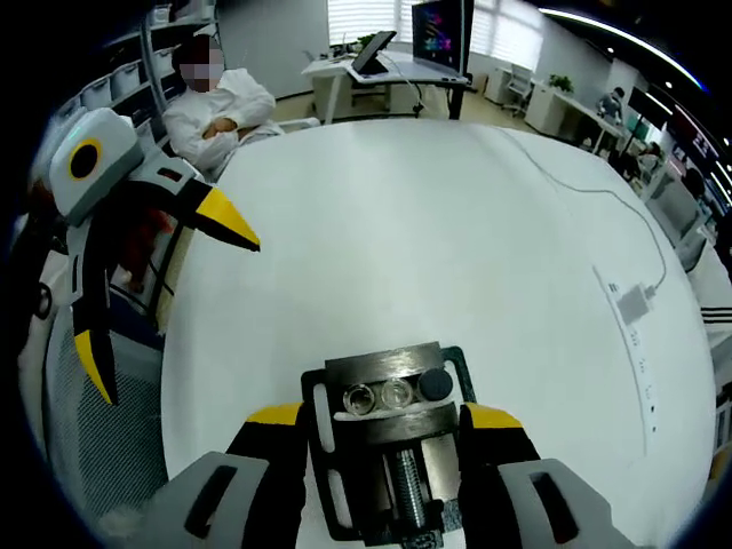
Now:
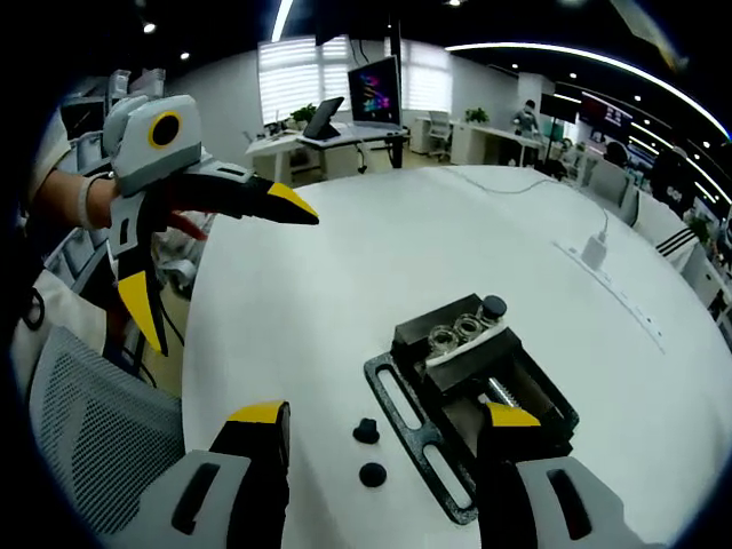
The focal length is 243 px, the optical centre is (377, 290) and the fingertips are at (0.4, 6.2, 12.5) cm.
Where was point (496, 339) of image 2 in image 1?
[423, 419]
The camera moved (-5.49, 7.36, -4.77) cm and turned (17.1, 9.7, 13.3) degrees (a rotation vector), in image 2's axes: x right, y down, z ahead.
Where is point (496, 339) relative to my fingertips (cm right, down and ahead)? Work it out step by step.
Match in image 1: (423, 419)
Lens distortion: noticeable, but triangulation still works here
Corrected for the turn = (423, 419) rotated by (-17.1, -9.7, -13.3) degrees = (431, 512)
Disparity in y = 512 − 339 = 173 px
Pixels from centre = 512 − 290 = 222 px
Depth = (focal length × move down − pixels from centre × move ahead) / disparity = (243 × 7.36 − 222 × (-4.77)) / 173 = (1788.48 − (-1058.94)) / 173 = 2847.42 / 173 = 16.5 cm
Right of the camera ≈ 9.0 cm
Down from the camera ≈ 3.6 cm
Offset = (right, down, depth) − fingertips = (9.0, 3.6, 16.5) − (0.4, 6.2, 12.5) = (8.6, -2.6, 4.0) cm
Between the fingers? no
